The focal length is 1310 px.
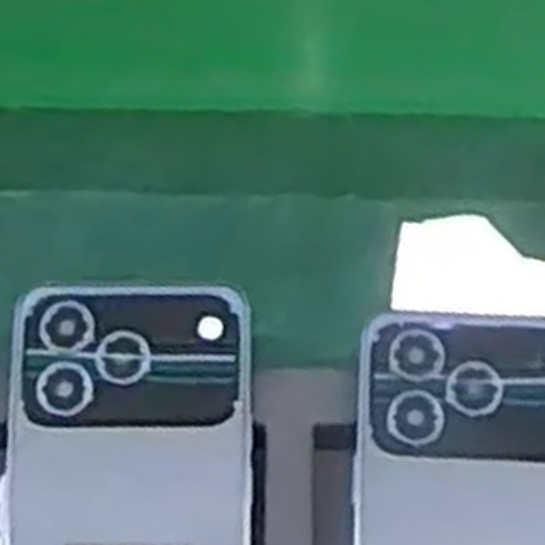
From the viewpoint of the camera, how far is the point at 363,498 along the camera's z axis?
15.80 inches

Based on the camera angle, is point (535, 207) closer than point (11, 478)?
No

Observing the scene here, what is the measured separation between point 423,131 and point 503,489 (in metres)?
0.15

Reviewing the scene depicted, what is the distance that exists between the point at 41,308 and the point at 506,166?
7.25 inches

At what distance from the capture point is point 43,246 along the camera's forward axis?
19.31 inches

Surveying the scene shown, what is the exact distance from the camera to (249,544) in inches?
15.69

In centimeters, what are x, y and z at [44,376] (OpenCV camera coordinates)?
(-7.2, 3.3, 41.2)

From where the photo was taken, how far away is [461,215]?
1.585 ft

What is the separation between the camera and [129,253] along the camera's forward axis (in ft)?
1.61

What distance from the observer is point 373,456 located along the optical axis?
40.7cm

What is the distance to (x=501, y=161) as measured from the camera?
491 mm

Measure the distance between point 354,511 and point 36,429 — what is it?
0.337 ft

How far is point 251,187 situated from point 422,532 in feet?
0.52

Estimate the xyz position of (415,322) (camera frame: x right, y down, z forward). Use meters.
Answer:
(0.046, 0.016, 0.420)

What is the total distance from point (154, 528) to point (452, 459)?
0.313ft

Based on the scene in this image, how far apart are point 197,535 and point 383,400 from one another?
0.07 metres

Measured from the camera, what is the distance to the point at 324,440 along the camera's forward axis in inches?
16.48

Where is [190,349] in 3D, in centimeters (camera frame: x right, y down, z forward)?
(-2.6, 2.5, 41.6)

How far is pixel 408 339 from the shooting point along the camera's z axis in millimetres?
416

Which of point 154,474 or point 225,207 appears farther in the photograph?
point 225,207
